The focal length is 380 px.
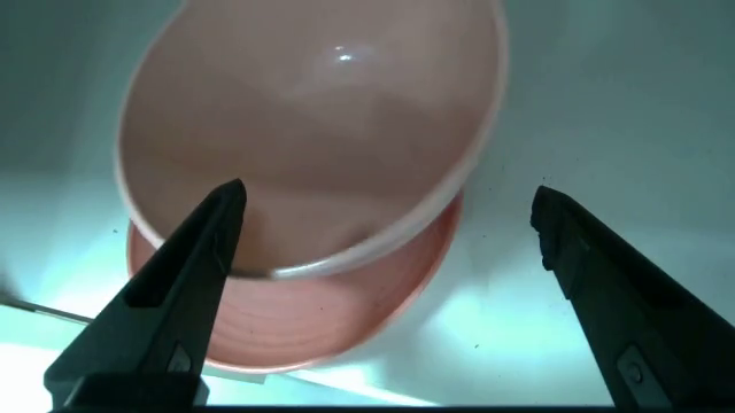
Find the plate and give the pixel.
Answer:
(345, 310)

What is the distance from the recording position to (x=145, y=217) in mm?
120

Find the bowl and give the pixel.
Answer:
(322,126)

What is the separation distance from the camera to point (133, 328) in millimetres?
68

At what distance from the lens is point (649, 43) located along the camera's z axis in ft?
0.612
